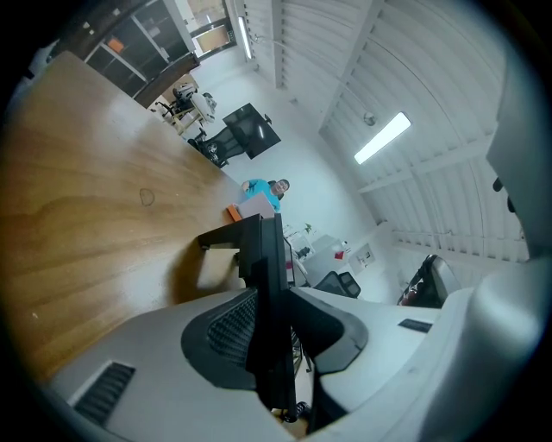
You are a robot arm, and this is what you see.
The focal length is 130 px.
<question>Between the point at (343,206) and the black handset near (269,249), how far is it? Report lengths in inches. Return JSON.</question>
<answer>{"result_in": 136.1}</answer>
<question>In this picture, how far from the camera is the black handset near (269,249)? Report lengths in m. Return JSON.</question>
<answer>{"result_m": 0.112}</answer>
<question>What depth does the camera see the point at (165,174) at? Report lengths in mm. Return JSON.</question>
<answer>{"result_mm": 153}</answer>
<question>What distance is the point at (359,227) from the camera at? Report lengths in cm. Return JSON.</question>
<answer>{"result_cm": 310.8}</answer>
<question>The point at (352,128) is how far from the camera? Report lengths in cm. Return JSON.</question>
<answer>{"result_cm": 201.8}</answer>
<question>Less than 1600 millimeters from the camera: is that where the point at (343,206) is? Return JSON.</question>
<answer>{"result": false}</answer>
